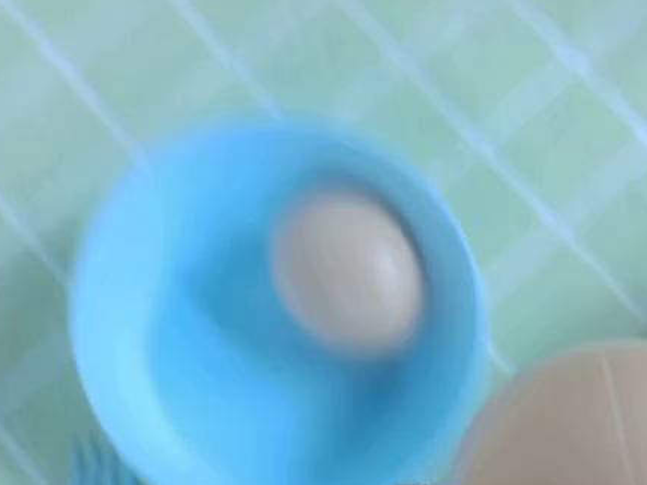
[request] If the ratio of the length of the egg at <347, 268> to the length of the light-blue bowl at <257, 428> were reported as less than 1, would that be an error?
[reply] no
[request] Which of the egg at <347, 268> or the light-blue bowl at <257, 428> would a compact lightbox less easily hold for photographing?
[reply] the light-blue bowl
